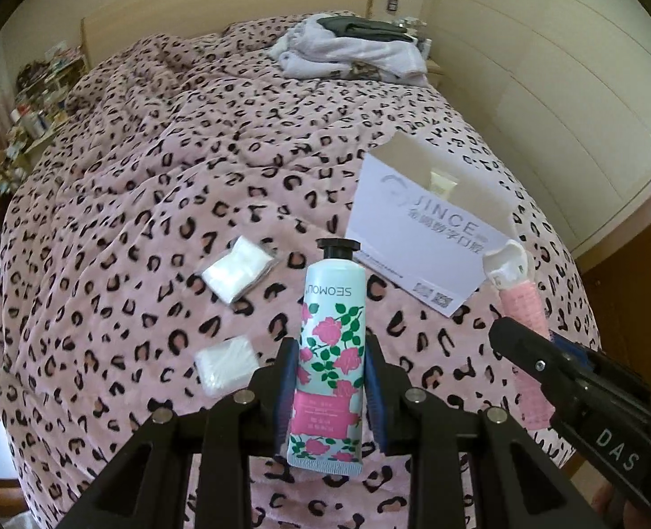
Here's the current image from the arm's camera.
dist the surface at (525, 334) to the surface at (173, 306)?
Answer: 41.5 centimeters
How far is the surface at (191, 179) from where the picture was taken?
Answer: 45.4 centimeters
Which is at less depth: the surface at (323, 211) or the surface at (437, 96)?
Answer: the surface at (323, 211)
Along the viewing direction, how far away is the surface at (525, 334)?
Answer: 10.5 centimeters
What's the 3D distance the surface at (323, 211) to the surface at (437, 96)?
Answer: 72.4 centimeters
